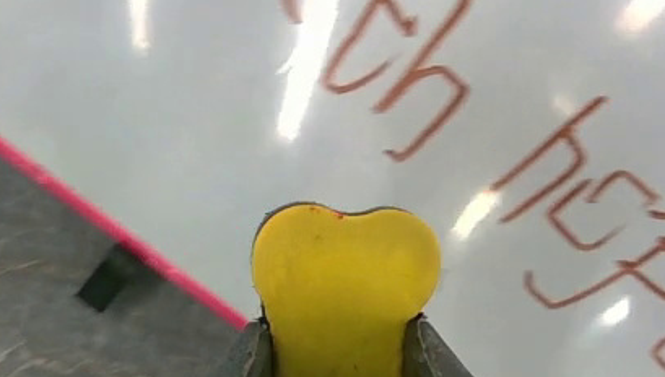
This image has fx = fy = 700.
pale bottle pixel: no pale bottle visible
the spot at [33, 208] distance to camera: 0.306 metres
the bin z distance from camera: not visible
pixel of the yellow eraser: [343, 353]
